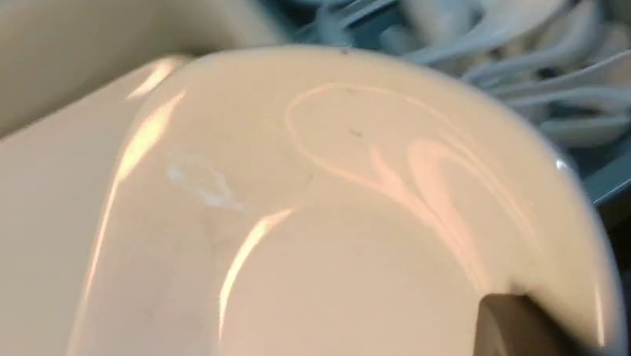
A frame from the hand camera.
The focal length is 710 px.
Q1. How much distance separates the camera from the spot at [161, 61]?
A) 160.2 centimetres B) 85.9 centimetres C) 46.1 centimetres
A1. C

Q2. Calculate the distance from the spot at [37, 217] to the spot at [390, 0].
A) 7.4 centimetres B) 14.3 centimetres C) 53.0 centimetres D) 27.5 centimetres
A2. D

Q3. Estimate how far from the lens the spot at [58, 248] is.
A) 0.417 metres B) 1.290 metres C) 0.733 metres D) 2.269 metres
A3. A

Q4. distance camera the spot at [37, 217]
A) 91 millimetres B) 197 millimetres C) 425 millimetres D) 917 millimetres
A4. C

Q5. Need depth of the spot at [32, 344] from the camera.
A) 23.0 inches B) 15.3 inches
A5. B

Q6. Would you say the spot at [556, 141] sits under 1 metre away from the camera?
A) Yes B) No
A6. A

